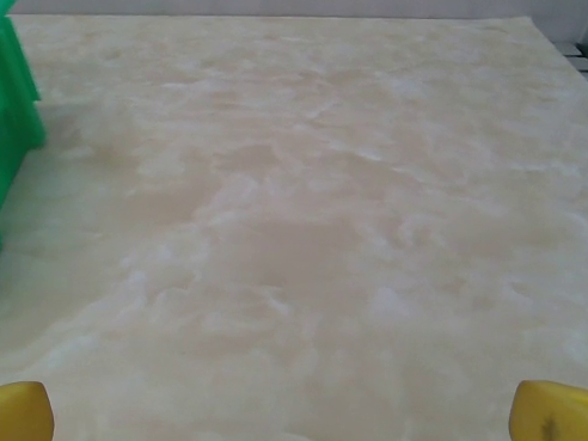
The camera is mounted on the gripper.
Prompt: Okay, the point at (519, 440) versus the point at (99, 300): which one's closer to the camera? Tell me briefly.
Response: The point at (519, 440) is nearer the lens.

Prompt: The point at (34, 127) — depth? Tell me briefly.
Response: Depth: 27.0 cm.

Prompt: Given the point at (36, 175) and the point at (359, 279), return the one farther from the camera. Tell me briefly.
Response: It's the point at (36, 175).

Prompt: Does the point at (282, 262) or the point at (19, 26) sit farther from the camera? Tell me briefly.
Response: It's the point at (19, 26).

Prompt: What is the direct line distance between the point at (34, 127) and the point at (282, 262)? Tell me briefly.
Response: That's roughly 17.1 cm.

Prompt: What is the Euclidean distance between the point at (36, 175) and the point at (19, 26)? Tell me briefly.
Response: 22.4 cm

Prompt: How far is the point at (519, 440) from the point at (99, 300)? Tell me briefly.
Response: About 17.1 cm.

